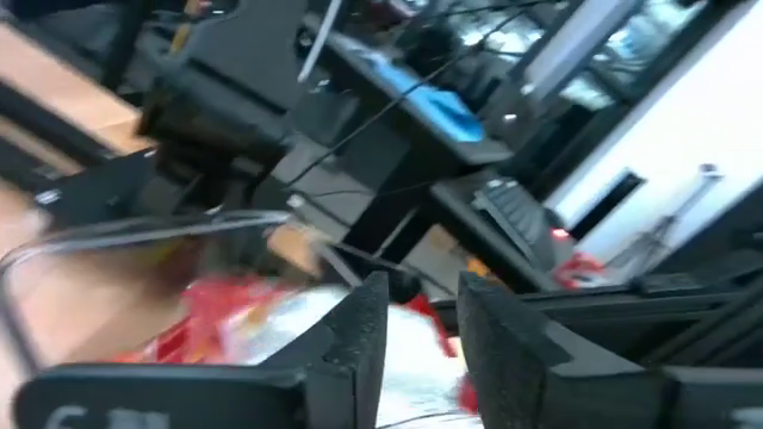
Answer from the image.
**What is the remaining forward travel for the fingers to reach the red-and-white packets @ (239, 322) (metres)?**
roughly 0.047 m

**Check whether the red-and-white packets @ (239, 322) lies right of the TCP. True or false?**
false

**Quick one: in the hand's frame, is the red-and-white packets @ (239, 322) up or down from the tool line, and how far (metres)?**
0.046 m down

